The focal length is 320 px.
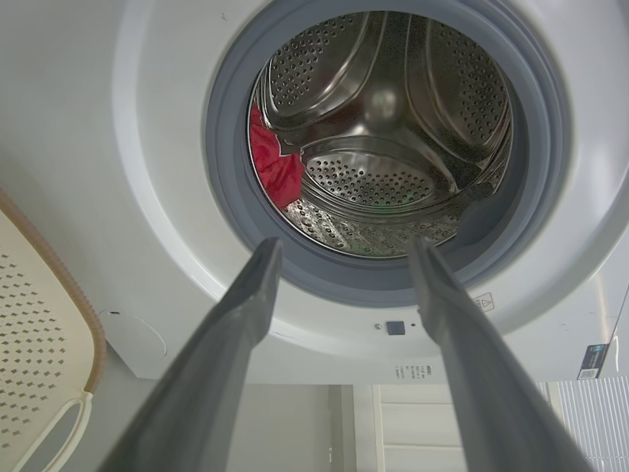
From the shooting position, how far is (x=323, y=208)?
74.9 centimetres

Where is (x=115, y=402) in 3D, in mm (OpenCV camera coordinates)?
(-325, 273, 565)

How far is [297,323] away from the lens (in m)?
0.445

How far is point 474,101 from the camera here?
578mm

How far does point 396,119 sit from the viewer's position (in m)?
0.634

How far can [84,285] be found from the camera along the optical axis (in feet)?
1.550

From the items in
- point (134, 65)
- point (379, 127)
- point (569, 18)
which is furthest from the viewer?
point (379, 127)

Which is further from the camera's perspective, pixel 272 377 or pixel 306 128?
pixel 306 128

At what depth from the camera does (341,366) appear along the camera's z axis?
0.447 metres

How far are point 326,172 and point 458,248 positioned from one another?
0.414 meters

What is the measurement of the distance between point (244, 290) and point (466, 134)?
0.655 m

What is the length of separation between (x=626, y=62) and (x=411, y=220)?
53.3 cm

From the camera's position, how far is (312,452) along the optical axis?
1.356m

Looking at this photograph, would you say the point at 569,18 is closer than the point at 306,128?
Yes

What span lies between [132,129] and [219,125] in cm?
9.1

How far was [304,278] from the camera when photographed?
40.1 cm

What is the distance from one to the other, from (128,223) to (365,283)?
28.4cm

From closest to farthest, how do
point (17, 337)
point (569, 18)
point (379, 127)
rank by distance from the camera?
point (569, 18) → point (17, 337) → point (379, 127)

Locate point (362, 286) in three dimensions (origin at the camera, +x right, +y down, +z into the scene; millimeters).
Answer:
(59, 63, 398)

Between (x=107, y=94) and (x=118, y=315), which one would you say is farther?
(x=118, y=315)

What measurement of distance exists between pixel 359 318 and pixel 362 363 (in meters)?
0.065

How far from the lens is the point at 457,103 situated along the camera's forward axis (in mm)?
589

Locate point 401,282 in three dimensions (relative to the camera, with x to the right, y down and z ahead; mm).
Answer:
(106, 57, 391)
